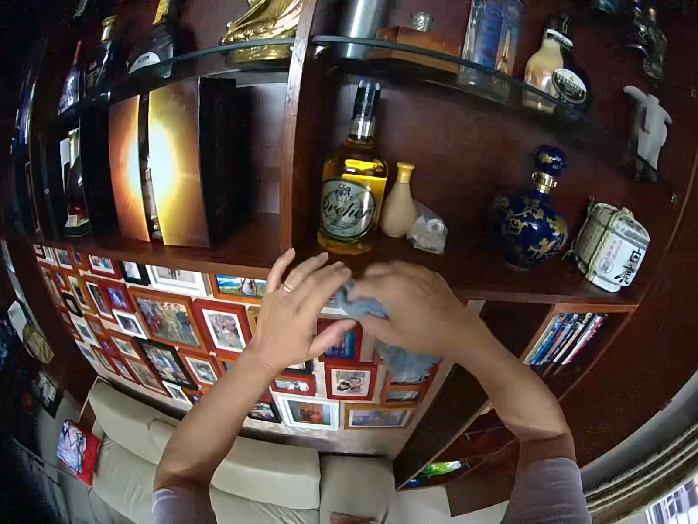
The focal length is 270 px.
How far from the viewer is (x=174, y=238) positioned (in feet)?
1.247

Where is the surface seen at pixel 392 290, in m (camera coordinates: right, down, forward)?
(0.041, 0.027, 0.253)

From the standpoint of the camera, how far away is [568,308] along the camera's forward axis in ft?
1.230

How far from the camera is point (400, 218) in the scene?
1.499ft

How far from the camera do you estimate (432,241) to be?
431mm

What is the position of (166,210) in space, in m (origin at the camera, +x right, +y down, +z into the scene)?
(-0.299, -0.083, 0.355)

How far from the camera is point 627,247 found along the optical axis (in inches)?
12.57

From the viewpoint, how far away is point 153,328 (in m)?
0.727

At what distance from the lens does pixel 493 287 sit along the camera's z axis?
0.440m

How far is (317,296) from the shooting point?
0.966 ft

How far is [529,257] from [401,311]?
307 millimetres

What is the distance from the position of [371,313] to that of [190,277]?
54.3 cm

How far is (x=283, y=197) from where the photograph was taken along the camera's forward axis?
0.993ft

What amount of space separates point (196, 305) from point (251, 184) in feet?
1.305

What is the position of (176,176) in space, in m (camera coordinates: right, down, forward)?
(-0.266, -0.127, 0.329)
